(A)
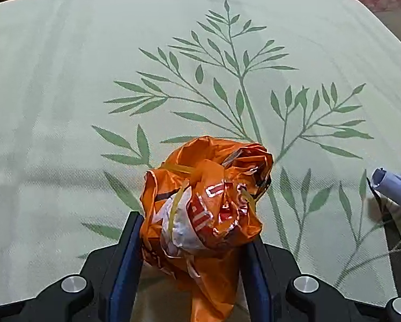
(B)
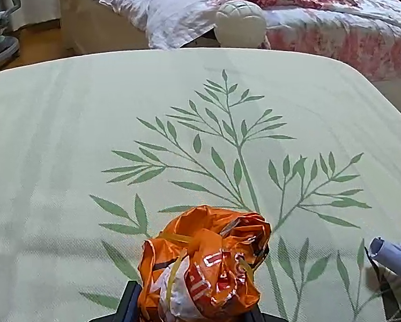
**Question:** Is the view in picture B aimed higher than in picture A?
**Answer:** Yes

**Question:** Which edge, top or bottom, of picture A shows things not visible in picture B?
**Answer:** Bottom

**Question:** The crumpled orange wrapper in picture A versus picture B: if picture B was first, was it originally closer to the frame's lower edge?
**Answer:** Yes

